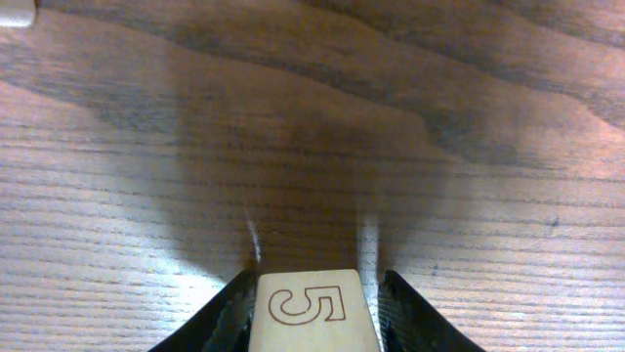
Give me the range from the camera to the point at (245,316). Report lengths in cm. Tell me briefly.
Somewhere near 8.4 cm.

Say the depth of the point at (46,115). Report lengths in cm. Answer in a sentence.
The point at (46,115) sits about 7.3 cm away.

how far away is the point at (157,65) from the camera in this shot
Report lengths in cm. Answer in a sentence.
The camera is 7.1 cm from the point at (157,65).

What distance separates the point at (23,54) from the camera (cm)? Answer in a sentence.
The point at (23,54) sits about 6.8 cm away.

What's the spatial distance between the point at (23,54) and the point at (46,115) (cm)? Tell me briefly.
Estimated: 1.3 cm.

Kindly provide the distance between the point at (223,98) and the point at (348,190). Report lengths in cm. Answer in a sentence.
My estimate is 4.0 cm.

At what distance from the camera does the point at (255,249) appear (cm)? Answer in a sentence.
The camera is 9.1 cm from the point at (255,249).

